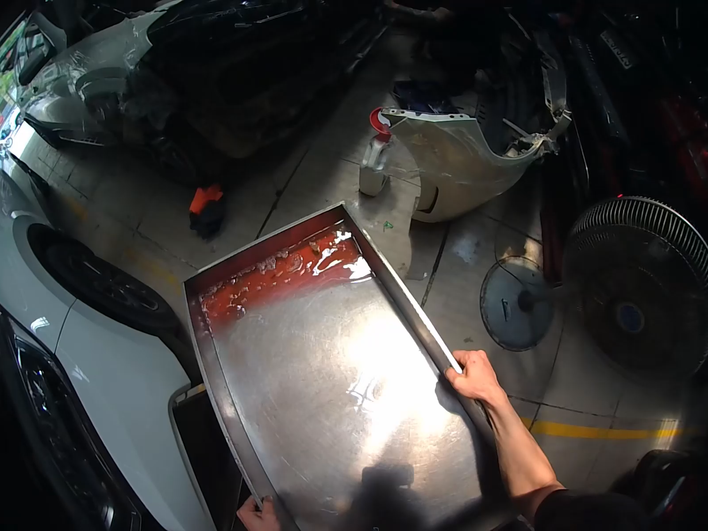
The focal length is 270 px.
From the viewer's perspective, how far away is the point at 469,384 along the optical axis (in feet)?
1.299

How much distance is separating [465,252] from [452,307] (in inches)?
10.88

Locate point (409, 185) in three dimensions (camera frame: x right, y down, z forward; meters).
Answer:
(0.284, -0.404, 1.327)

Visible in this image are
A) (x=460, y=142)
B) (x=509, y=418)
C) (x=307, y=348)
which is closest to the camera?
(x=509, y=418)

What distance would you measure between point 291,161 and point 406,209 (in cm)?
61.2

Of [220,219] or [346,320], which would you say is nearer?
[346,320]

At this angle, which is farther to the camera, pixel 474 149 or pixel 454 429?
pixel 474 149

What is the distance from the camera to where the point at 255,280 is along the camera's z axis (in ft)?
2.175

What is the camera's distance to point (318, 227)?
2.252 feet

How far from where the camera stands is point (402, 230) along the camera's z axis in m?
1.224

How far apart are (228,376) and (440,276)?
948 mm

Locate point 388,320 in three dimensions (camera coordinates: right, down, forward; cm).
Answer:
(7.6, 12.3, 60.3)

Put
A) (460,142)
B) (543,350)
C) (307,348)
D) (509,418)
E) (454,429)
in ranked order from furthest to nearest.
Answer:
1. (543,350)
2. (460,142)
3. (307,348)
4. (454,429)
5. (509,418)

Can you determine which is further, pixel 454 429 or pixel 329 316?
pixel 329 316

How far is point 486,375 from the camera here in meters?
0.392

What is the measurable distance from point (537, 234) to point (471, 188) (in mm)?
722

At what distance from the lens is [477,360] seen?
1.353ft

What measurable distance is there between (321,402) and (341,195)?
38.28 inches

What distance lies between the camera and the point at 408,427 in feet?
1.587

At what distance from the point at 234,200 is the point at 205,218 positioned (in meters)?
0.170

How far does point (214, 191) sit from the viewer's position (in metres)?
1.145

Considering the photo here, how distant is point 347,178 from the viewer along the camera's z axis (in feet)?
4.246

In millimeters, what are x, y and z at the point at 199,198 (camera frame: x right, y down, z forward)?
(-741, -317, 1135)
